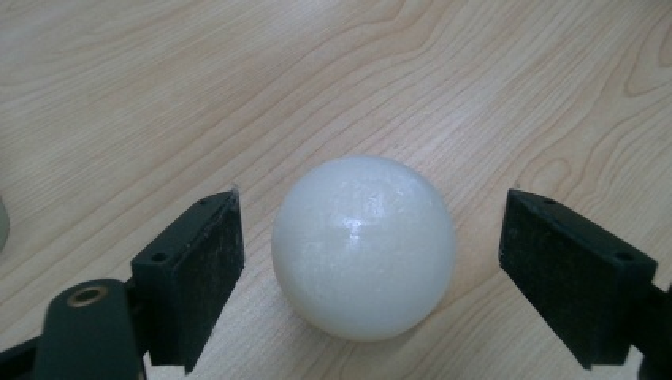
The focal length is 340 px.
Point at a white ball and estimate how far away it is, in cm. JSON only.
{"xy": [362, 244], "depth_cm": 11.2}
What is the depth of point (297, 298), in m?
0.11
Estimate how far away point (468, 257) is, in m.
0.14
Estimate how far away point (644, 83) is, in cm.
17.3
